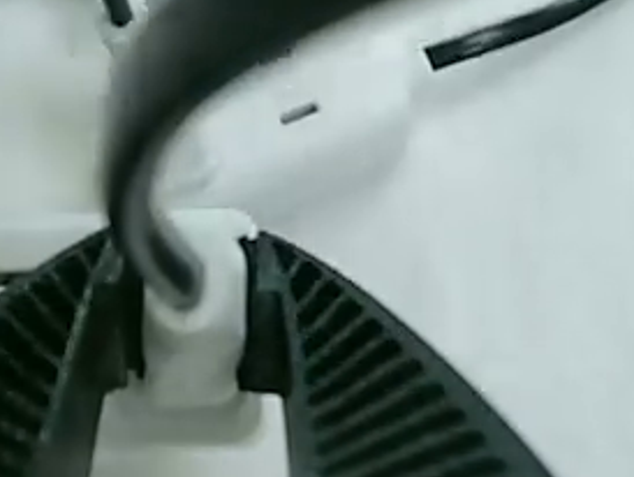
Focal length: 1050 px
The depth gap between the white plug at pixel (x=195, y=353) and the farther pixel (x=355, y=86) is 5 centimeters.
